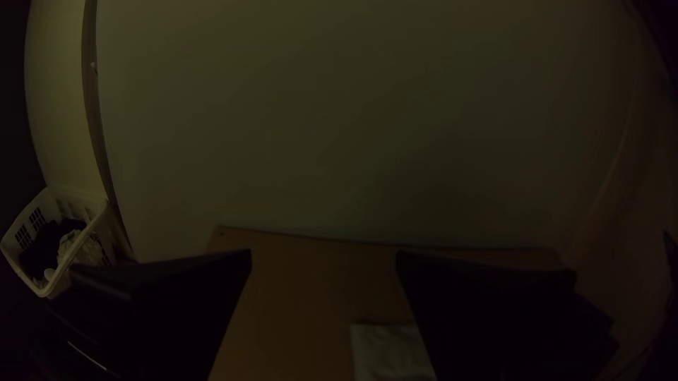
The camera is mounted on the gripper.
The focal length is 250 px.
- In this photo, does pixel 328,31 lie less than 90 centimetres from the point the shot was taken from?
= yes
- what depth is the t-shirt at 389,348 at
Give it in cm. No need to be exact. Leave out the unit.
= 36
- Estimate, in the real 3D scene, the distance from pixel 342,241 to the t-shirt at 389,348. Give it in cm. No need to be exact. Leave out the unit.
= 29
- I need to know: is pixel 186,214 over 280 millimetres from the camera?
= yes
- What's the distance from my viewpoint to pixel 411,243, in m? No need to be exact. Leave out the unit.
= 0.62
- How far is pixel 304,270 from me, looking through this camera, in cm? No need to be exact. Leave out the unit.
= 51
